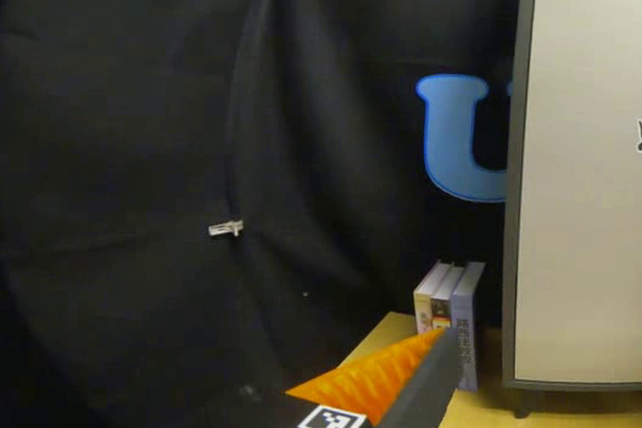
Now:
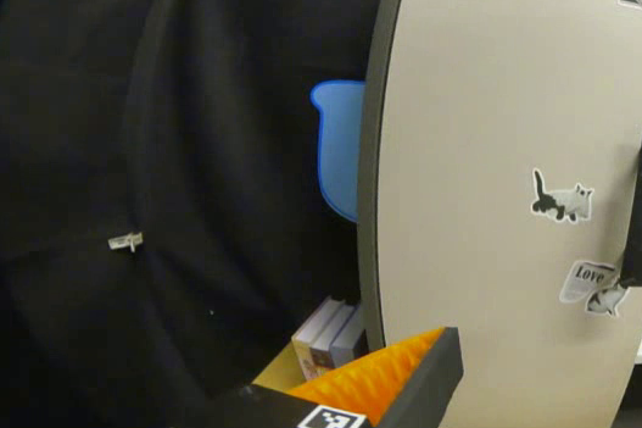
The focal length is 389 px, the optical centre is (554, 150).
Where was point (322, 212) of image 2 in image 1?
[428, 192]
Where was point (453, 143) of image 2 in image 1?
[582, 105]
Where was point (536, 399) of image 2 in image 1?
[636, 317]
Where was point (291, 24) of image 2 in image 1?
[391, 28]
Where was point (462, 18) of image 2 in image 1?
[581, 18]
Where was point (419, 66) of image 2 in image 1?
[554, 52]
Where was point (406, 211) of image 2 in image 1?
[547, 156]
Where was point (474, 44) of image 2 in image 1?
[591, 36]
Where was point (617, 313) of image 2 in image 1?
out of view
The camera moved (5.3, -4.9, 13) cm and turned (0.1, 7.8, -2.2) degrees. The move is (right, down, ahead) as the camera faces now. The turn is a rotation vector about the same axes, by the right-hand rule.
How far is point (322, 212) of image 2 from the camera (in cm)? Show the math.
In image 1: (428, 192)
Lens distortion: too large to triangulate
Estimated depth ≈ 65.4 cm
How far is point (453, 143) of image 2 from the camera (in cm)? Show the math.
In image 1: (582, 105)
Lens distortion: too large to triangulate
Estimated depth ≈ 29.5 cm
